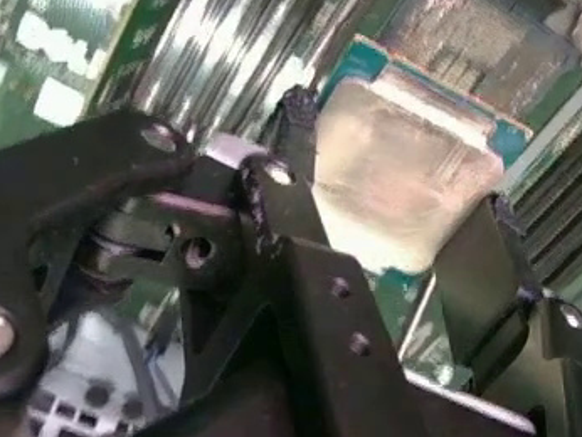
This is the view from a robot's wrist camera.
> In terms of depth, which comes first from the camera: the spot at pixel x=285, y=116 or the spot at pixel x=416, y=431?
The spot at pixel x=416, y=431
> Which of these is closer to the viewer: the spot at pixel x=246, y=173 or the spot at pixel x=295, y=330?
The spot at pixel x=295, y=330
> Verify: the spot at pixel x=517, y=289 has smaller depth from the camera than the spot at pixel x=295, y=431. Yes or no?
No
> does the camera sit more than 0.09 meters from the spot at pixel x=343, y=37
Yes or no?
Yes
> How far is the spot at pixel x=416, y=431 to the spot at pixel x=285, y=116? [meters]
0.078 meters
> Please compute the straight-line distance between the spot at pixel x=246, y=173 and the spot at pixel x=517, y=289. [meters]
0.054 meters
